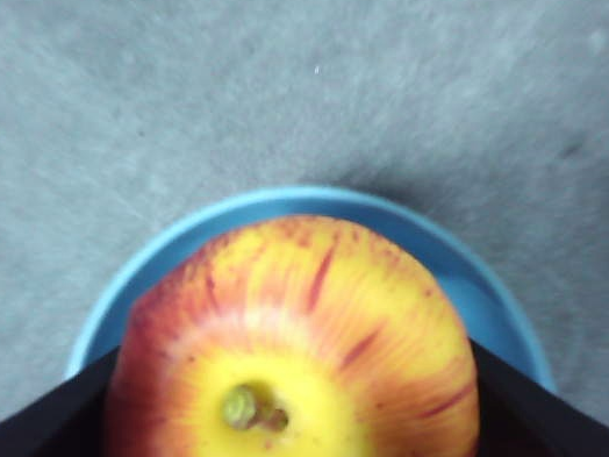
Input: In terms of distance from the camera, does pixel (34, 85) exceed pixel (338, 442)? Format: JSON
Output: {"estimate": true}
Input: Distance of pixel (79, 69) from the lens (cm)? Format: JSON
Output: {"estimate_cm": 20.2}
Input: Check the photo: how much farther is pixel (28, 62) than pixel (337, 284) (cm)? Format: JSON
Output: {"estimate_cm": 12.4}
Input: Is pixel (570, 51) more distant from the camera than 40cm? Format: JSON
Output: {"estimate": false}
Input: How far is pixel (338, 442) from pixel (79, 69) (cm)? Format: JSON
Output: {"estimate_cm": 18.1}
